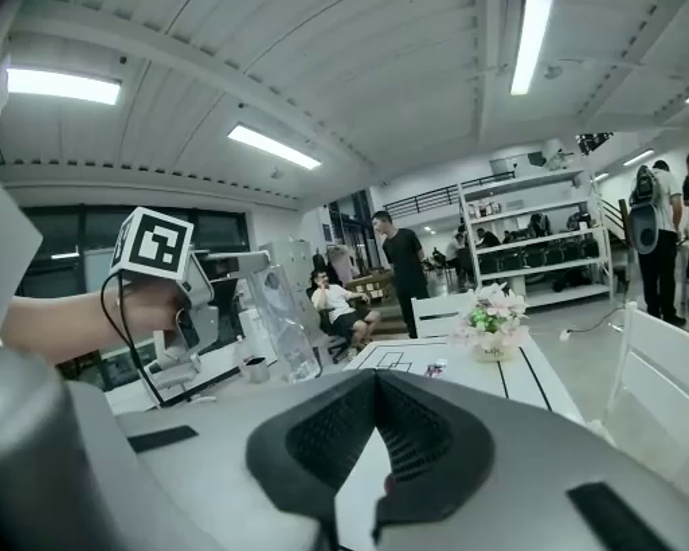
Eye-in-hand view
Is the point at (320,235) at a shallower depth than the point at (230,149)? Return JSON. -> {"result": false}
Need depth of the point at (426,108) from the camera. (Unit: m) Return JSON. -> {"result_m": 1.92}
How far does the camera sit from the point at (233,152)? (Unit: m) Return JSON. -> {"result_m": 2.29}
